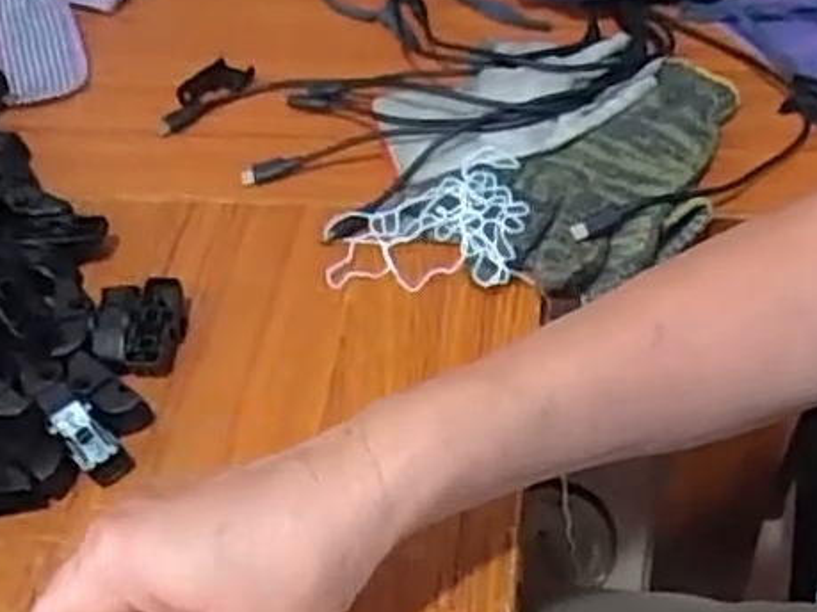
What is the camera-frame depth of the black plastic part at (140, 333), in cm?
47.7
